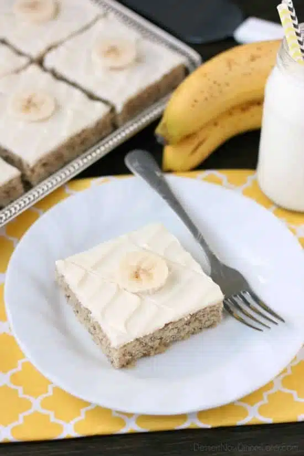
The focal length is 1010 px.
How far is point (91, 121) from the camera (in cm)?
80.4
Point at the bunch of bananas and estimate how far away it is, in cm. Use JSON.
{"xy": [215, 104], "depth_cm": 77.8}
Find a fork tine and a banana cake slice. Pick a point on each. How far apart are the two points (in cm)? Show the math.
Fork tine: at (264, 305), depth ≈ 68.8 cm
Banana cake slice: at (140, 293), depth ≈ 66.8 cm
Difference across the image ≈ 8.5 cm
Depth difference = 68.8 - 66.8 = 2.0 cm
Straight-line distance = √(difference across the image² + depth difference²) = √(8.5² + 2.0²) = 8.7 cm
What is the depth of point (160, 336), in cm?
66.5
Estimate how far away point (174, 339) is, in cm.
67.5
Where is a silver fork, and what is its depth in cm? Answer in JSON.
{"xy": [219, 271], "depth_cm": 71.0}
